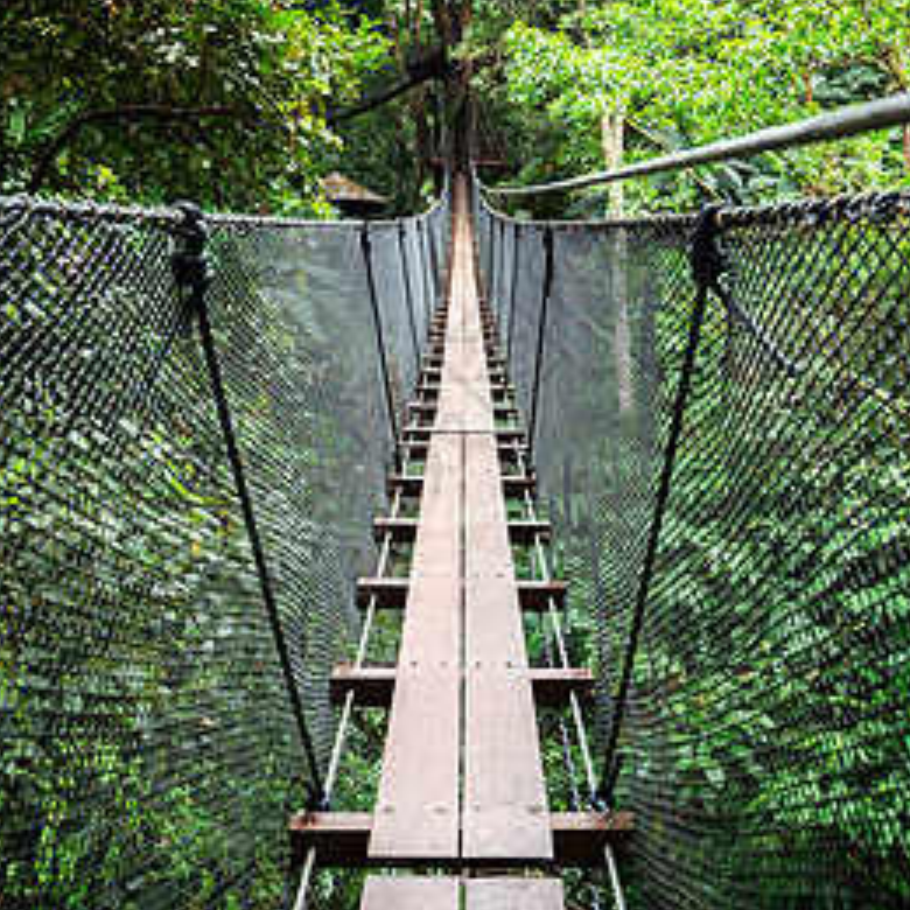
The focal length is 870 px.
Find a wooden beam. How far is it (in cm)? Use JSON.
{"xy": [358, 827], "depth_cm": 155.0}
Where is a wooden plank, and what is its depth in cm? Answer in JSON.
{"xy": [498, 684], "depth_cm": 184.9}
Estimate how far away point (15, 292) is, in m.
1.025
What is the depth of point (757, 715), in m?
1.237
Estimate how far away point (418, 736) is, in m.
1.719
